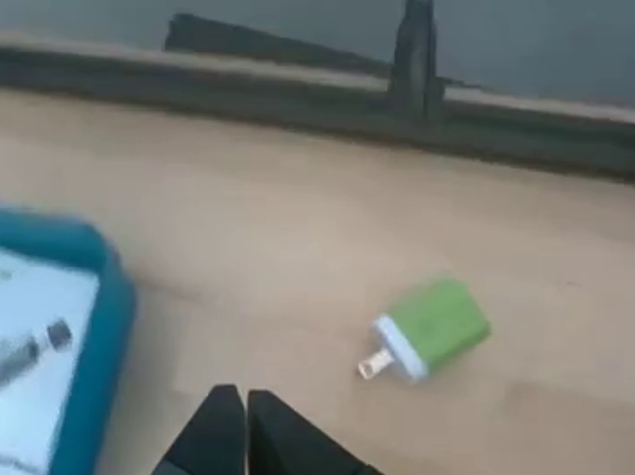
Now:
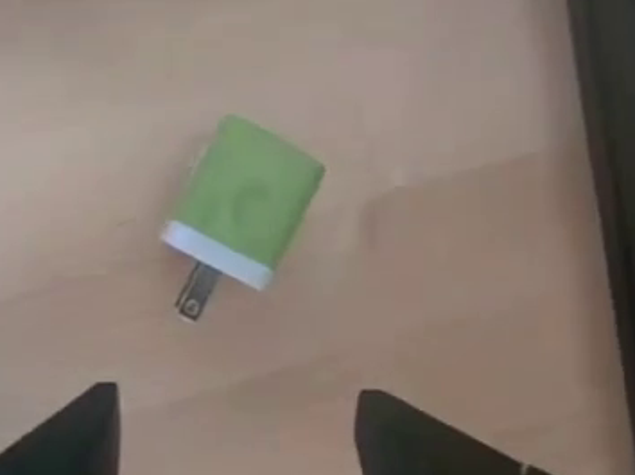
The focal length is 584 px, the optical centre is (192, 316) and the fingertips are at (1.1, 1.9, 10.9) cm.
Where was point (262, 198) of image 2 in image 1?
[443, 325]
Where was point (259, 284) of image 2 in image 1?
[416, 376]
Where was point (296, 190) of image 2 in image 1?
[465, 336]
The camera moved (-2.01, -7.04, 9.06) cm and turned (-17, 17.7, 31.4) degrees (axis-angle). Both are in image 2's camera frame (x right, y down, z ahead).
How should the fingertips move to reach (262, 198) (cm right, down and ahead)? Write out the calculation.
In image 1: (443, 325)
Lens distortion: small
Corrected for the turn = (443, 325) rotated by (17, -17.7, -31.4) degrees = (188, 75)
Disparity in y = 75 - 198 = -123 px
Pixels from centre = 75 - 316 = -241 px
Depth = (focal length × move down - pixels from centre × move ahead) / disparity = (584 × (-7.04) - (-241) × 9.06) / (-123) = (-4111.36 - (-2183.46)) / (-123) = -1927.9 / (-123) = 15.7 cm
Right of the camera = (x - centre x) × depth / focal length = (262 - 192) × 15.7 / 584 = 1.9 cm
Down from the camera = (y - centre y) × depth / focal length = (198 - 316) × 15.7 / 584 = -3.2 cm
Offset = (right, down, depth) - fingertips = (1.9, -3.2, 15.7) - (1.1, 1.9, 10.9) = (0.8, -5.1, 4.8) cm
Would the fingertips close on that exact spot? no
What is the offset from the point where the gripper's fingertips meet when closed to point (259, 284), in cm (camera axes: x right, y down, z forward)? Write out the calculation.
In image 1: (416, 376)
Lens distortion: small
Corrected for the turn = (416, 376) rotated by (17, -17.7, -31.4) degrees = (189, 135)
Disparity in y = 135 - 284 = -149 px
Pixels from centre = 135 - 316 = -181 px
Depth = (focal length × move down - pixels from centre × move ahead) / disparity = (584 × (-7.04) - (-181) × 9.06) / (-149) = (-4111.36 - (-1639.86)) / (-149) = -2471.5 / (-149) = 16.6 cm
Right of the camera = (x - centre x) × depth / focal length = (259 - 192) × 16.6 / 584 = 1.9 cm
Down from the camera = (y - centre y) × depth / focal length = (284 - 316) × 16.6 / 584 = -0.9 cm
Offset = (right, down, depth) - fingertips = (1.9, -0.9, 16.6) - (1.1, 1.9, 10.9) = (0.8, -2.8, 5.7) cm
Would the fingertips close on that exact spot? no
